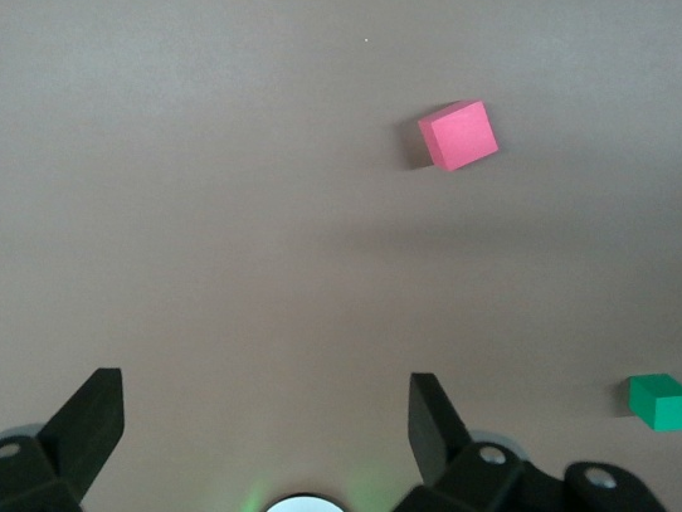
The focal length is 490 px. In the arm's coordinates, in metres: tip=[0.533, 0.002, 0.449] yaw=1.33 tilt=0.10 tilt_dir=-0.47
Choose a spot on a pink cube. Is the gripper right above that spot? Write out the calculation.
Pink cube: pixel (459, 137)
Going straight down, the gripper lands at: (297, 196)
Gap right in the picture: about 0.181 m
Gap up in the picture: about 0.071 m
Picture right, in the arm's axes = (cos(yaw), sin(yaw)) = (cos(1.33), sin(1.33)) = (0.238, 0.971)
Picture up, in the arm's axes = (-sin(yaw), cos(yaw)) = (-0.971, 0.238)
Move = gap right * picture right + gap up * picture up = 0.181 * (0.238, 0.971) + 0.071 * (-0.971, 0.238) = (-0.026, 0.193) m
Target = tip + move = (0.533, 0.002) + (-0.026, 0.193) = (0.507, 0.195) m
Distance to move = sqrt((-0.026)^2 + 0.193^2) = 0.195 m
Lined up (within 0.02 m)? 0.195 >= 0.02, so no
